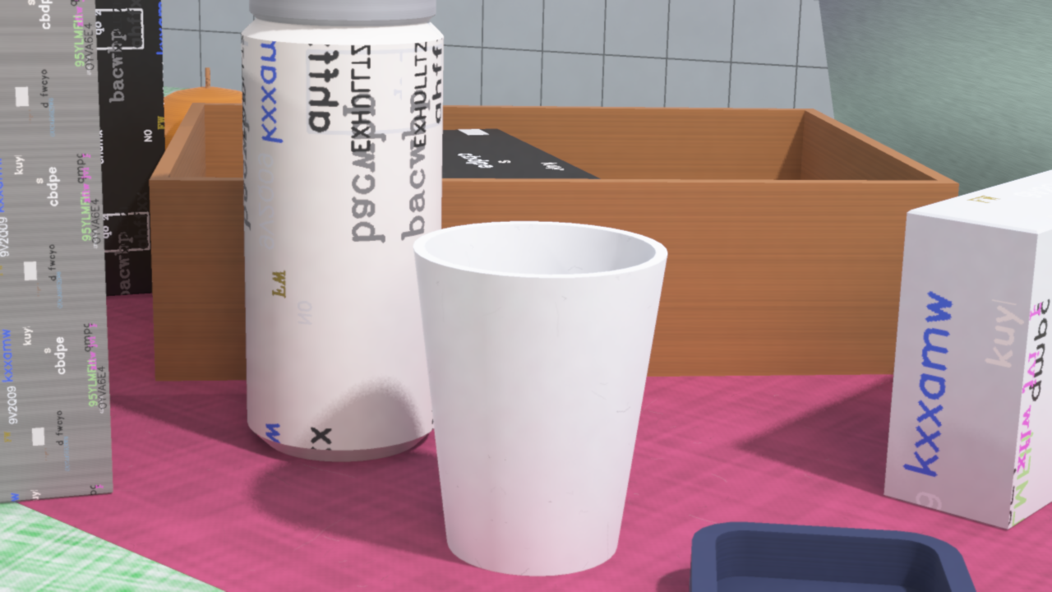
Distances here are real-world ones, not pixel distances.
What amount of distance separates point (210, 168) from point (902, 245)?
33.4 cm

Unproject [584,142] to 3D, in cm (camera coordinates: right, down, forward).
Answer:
(2.8, -7.4, 81.9)

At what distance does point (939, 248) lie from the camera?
501 millimetres

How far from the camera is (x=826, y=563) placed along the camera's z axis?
456 millimetres

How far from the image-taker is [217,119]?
0.797 m

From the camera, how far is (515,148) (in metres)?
0.737

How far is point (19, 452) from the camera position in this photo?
502mm

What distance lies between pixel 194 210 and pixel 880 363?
0.873 feet

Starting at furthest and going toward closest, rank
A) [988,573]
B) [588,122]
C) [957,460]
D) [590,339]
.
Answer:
[588,122]
[957,460]
[988,573]
[590,339]

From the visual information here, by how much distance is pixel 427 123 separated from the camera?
0.531 m

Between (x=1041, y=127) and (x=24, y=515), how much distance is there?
51.0 cm

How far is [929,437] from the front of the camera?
0.514 metres

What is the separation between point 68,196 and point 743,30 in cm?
84.5

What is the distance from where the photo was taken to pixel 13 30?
18.61 inches

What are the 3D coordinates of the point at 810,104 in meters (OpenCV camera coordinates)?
(0.211, -0.142, 1.260)

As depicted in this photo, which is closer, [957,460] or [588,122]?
[957,460]

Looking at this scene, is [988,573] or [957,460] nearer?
[988,573]
